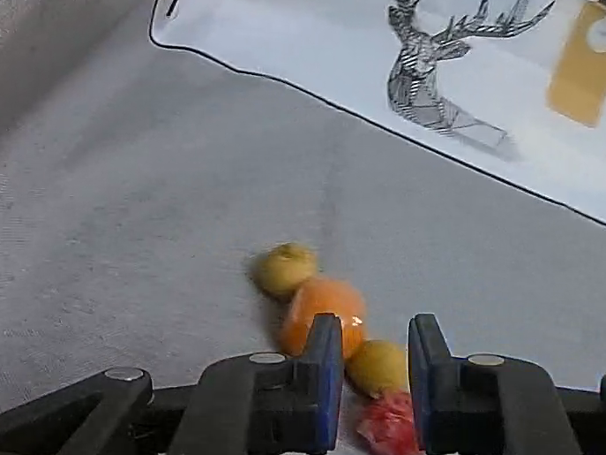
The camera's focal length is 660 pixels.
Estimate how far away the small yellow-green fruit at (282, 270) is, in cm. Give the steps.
True size ≈ 2.9 cm
Endpoints: (261, 289), (309, 247)
Size in the image = √((309 − 261)² + (289 − 247)²) = 64 px
Distance from the camera = focal length × true size / size in the image = 660 × 2.9 / 64 = 29.9 cm
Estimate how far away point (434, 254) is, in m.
0.389
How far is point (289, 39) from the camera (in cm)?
50.9
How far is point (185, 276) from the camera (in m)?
0.285
